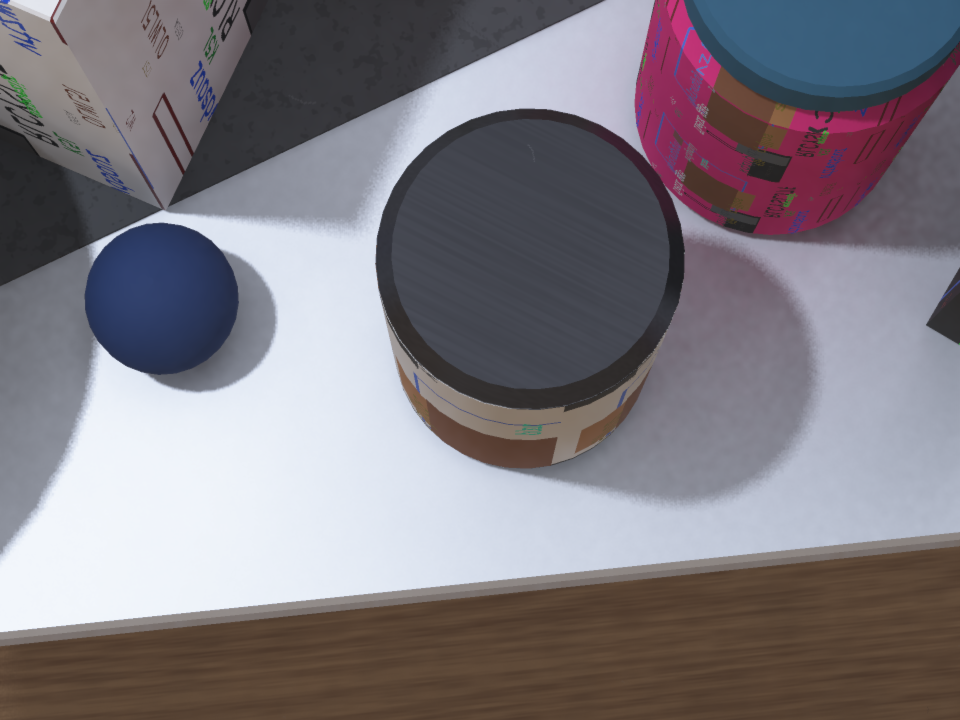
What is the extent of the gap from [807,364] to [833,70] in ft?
0.43

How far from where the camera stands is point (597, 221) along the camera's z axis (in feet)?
1.56

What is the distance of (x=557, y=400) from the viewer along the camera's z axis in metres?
0.47

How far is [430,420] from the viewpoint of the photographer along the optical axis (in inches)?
21.73

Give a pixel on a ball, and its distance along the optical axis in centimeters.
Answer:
(161, 298), 54.1 centimeters

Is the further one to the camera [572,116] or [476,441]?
[476,441]

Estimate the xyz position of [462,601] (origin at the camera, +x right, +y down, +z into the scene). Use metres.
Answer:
(-0.011, 0.156, 1.288)

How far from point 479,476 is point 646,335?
0.386 feet

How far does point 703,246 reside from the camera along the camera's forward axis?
0.59m

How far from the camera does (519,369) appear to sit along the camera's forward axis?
1.536 ft

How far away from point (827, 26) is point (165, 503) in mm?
233

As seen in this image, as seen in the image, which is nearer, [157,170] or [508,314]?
[508,314]

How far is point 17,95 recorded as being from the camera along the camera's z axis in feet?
1.72

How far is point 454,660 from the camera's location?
1.28 metres

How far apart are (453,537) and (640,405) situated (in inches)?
2.60

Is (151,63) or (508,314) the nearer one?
(508,314)

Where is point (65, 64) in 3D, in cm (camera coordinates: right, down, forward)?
(-9.7, -6.9, 46.8)

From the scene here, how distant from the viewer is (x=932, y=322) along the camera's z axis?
22.67 inches
